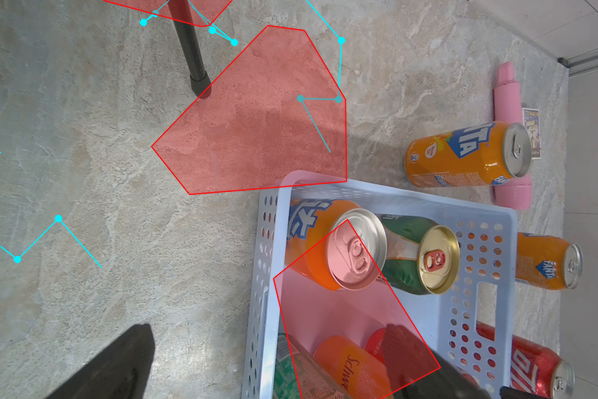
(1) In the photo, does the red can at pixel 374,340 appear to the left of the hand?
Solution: No
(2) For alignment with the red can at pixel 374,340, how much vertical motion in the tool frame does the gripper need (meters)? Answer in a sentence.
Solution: The up/down move of the end effector in its own frame that lines it up with the red can at pixel 374,340 is 0.211 meters down.
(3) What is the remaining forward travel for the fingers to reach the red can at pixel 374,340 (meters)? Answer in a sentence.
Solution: Only counting the approach direction, the red can at pixel 374,340 is forward of the fingertip plane by 0.140 meters.
